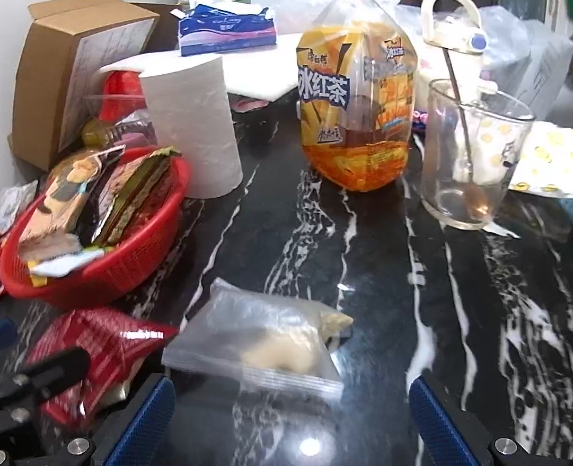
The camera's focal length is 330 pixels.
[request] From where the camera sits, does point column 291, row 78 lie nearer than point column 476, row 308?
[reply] no
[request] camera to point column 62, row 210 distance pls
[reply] roughly 18.7 cm
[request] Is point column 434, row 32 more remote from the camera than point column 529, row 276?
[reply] yes
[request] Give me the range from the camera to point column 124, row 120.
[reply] roughly 40.9 cm
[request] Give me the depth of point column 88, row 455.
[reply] roughly 5.8 cm
